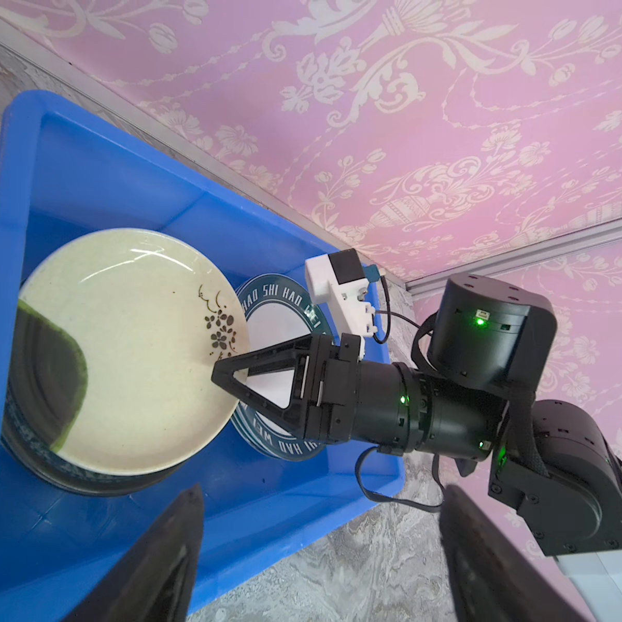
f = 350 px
How far should I advance the hand so its fingertips are level with the glossy round cream floral plate at pixel [129, 350]? 5.6 inches
If I wanted my jaws lined up with the glossy round cream floral plate at pixel [129, 350], how far would I slide sideways? 5.1 inches left
